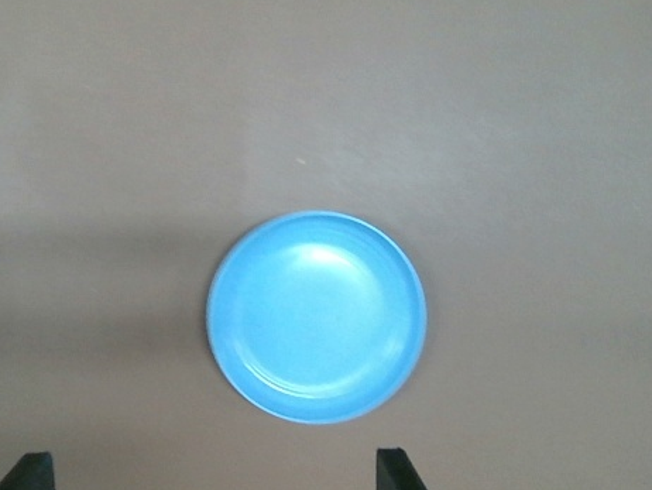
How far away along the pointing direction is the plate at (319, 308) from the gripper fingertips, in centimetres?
34.4 cm
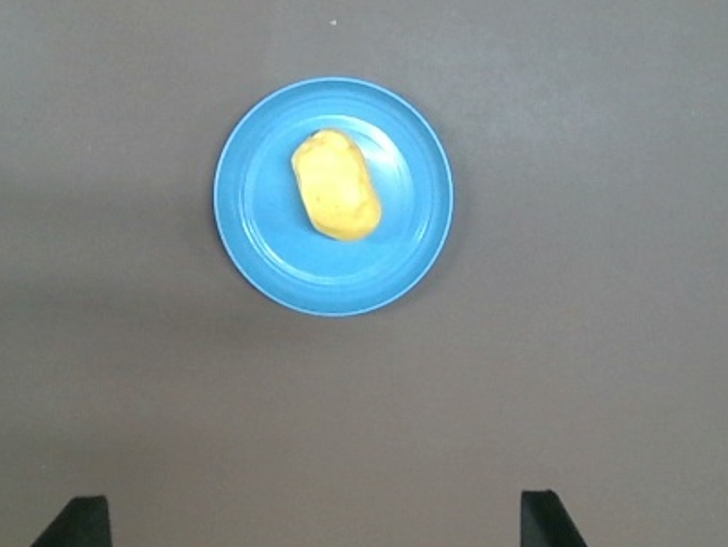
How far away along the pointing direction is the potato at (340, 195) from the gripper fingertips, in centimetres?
38.9 cm
